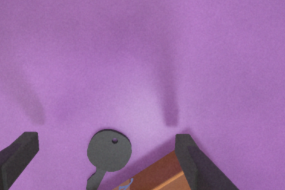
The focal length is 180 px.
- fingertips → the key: 2.3 cm
